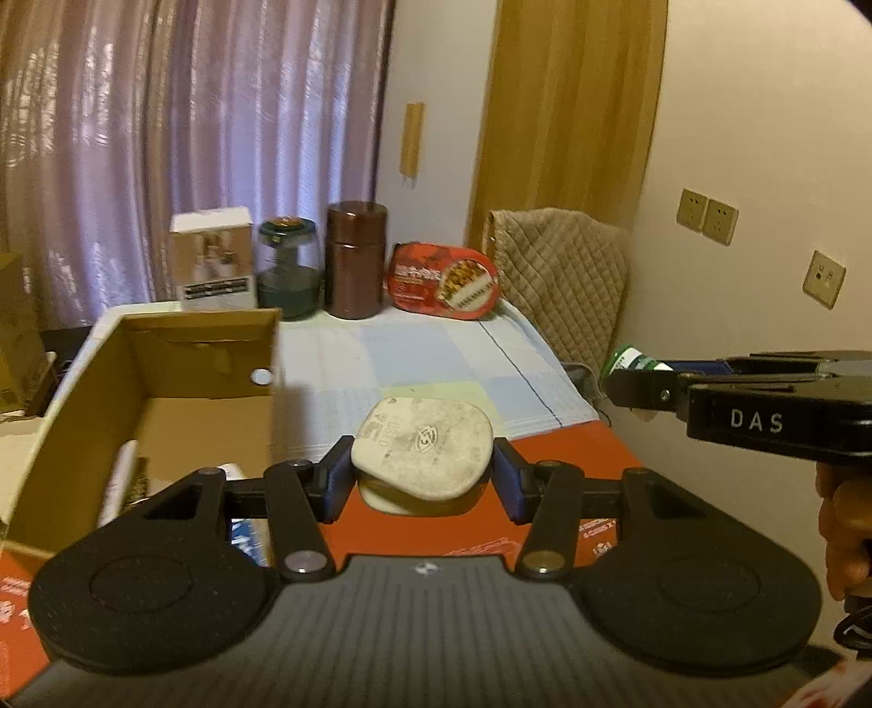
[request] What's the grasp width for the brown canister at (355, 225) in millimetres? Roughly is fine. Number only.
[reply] 103
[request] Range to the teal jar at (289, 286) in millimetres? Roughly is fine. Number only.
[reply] 652
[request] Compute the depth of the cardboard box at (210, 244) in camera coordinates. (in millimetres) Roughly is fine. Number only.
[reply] 548
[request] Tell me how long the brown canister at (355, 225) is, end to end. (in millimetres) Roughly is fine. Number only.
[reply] 209
